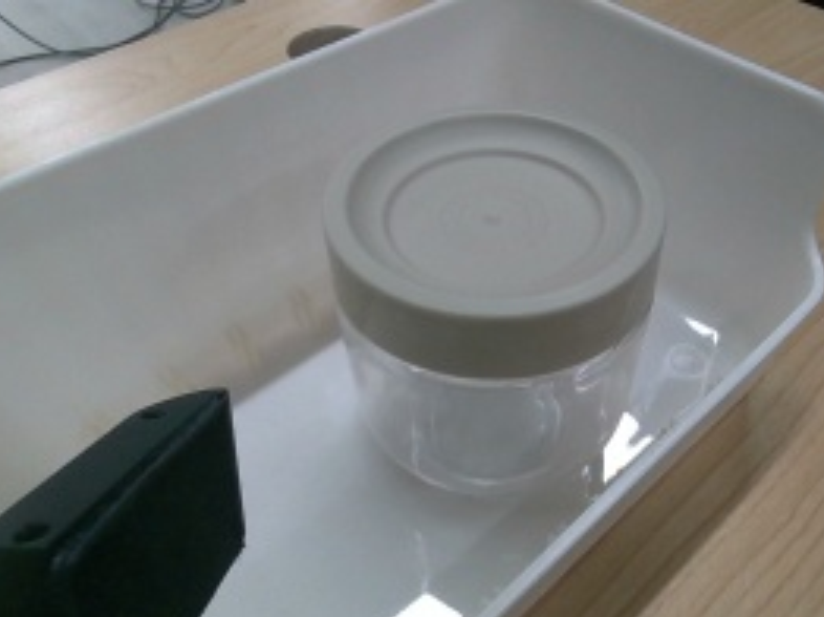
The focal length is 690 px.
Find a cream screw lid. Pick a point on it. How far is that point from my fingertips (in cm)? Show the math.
Where the fingertips would meet: at (542, 423), depth ~ 11.4 cm
Cream screw lid: at (495, 212), depth ~ 16.1 cm
Forward = object depth - fingertip depth = 16.1 - 11.4 = 4.7 cm
Right of the fingertips ~ -0.7 cm
Down from the fingertips ~ -4.7 cm
Distance = sqrt(forward**2 + right**2 + down**2) = sqrt(4.7**2 + (-0.7)**2 + (-4.7)**2) = 6.7 cm
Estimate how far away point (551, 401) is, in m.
0.161
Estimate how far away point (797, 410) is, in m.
0.232
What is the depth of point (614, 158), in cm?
16.6
